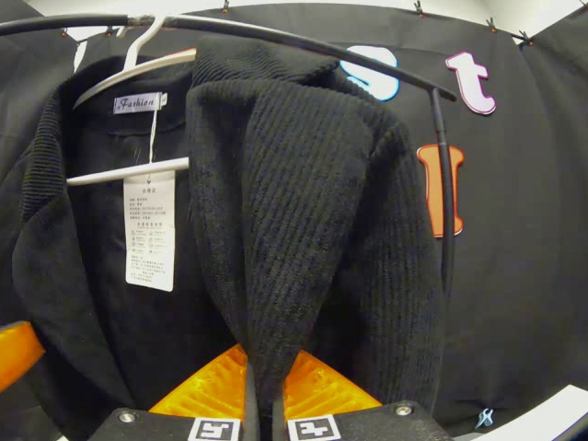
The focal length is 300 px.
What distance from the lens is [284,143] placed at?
0.373 feet

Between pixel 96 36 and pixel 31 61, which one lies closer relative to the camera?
pixel 31 61

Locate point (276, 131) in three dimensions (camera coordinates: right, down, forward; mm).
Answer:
(-7, -41, 115)

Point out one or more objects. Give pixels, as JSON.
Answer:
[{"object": "black rail", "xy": [35, 24]}]

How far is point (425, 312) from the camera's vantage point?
0.427 feet

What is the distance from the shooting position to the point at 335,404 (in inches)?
3.22

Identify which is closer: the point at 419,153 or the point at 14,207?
the point at 14,207

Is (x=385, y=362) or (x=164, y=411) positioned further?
(x=385, y=362)

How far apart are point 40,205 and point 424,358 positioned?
0.941 ft

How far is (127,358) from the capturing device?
203mm

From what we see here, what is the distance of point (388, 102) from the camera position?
792 mm

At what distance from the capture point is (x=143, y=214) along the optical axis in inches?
7.91

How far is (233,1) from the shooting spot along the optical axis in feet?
3.036

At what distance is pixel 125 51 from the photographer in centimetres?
89.9

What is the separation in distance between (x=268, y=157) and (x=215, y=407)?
4.22 inches

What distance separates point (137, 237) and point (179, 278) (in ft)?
0.165

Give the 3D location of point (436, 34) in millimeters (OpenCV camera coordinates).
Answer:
(560, -744, 773)

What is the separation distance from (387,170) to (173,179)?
0.467 feet
